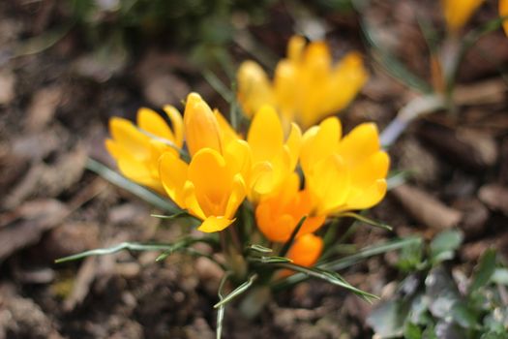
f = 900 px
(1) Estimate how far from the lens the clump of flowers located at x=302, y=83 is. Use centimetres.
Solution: ~42.5 cm
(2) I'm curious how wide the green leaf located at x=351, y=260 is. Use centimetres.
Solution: ~0.3 cm
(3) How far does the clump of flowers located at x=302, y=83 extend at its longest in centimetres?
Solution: ~6.2 cm
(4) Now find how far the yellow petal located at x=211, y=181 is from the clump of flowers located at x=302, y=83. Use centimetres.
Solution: ~12.1 cm
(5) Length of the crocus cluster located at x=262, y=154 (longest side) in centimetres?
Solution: ~9.9 cm
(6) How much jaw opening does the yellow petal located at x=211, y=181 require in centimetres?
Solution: ~1.4 cm
